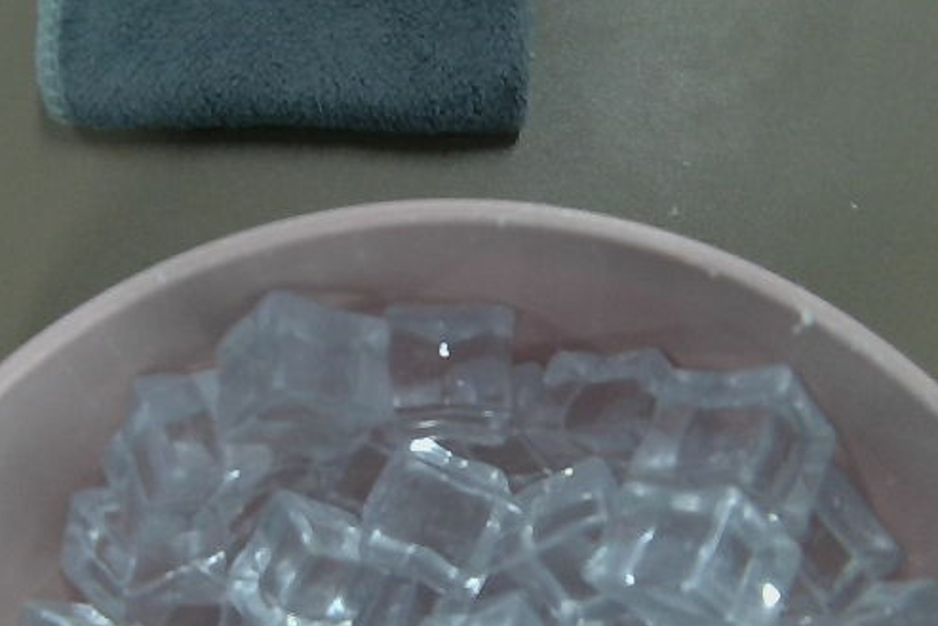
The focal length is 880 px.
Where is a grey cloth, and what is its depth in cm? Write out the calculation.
Position in the image: (347, 23)
Endpoints: (39, 25), (526, 25)
Size in pixels = 526 − 39 = 487 px
True size ≈ 12.1 cm
Depth = focal length × true size ÷ size in pixels = 880 × 12.1 ÷ 487 = 21.9 cm
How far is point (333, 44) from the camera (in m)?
0.222
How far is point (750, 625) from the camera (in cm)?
13.9
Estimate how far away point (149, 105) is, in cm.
22.0
